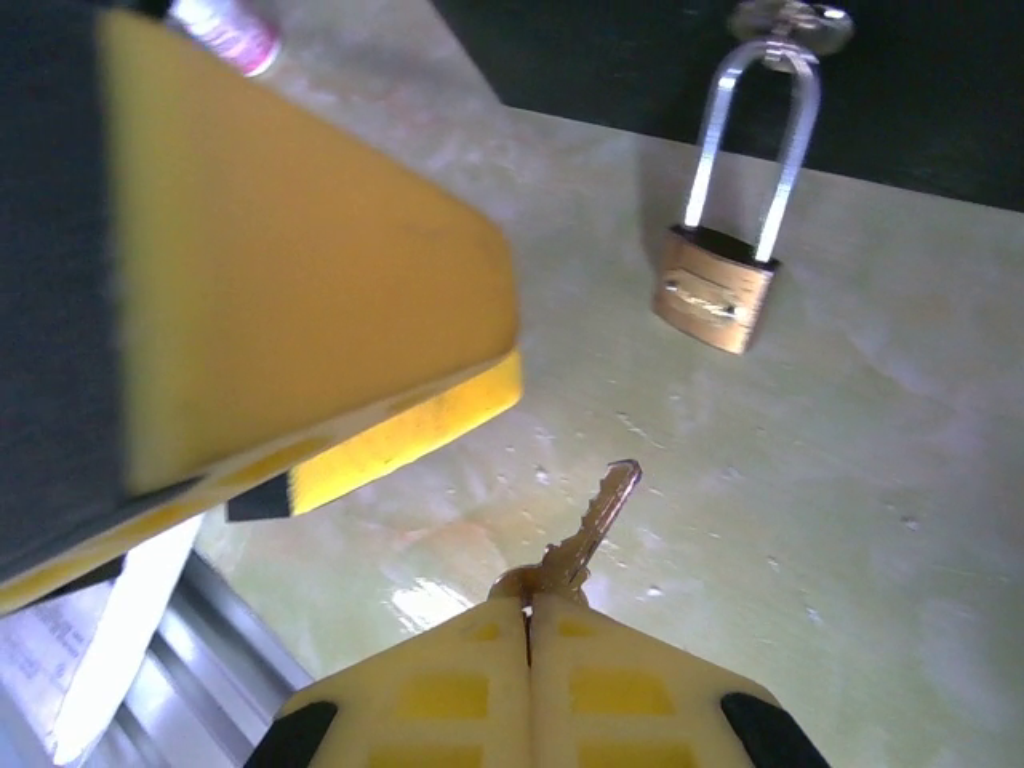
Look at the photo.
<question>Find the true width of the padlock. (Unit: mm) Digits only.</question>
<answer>23</answer>
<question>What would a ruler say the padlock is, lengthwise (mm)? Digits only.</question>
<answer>72</answer>
